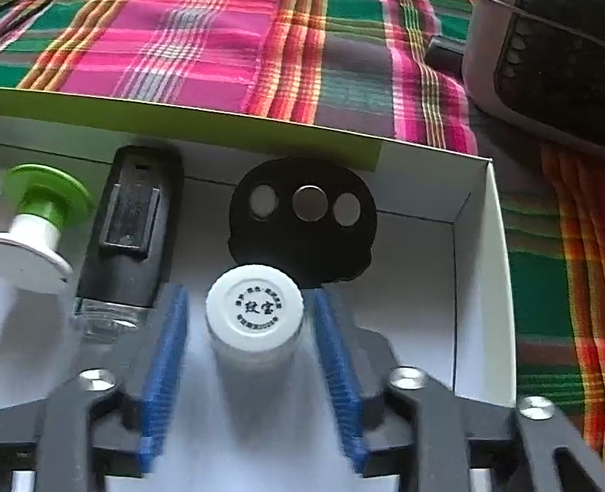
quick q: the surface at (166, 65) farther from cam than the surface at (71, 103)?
Yes.
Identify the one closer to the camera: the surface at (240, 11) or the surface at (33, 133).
surface at (33, 133)
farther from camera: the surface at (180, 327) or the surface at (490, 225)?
surface at (490, 225)
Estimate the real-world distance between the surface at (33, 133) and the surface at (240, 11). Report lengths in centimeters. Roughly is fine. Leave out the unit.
15
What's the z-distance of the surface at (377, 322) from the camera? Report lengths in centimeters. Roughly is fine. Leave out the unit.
14
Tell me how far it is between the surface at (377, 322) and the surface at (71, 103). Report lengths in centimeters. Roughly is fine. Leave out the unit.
13
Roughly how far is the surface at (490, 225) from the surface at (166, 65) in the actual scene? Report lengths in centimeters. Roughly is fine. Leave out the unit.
17
